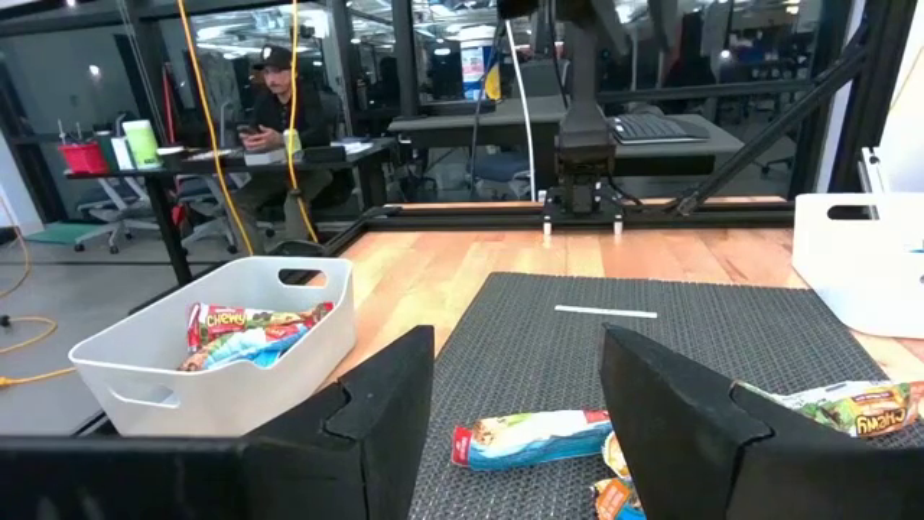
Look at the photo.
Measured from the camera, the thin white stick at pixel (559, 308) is 0.512 m away.
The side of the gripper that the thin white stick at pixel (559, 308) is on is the right.
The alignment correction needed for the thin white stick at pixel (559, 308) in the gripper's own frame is 0.090 m right and 0.164 m down.
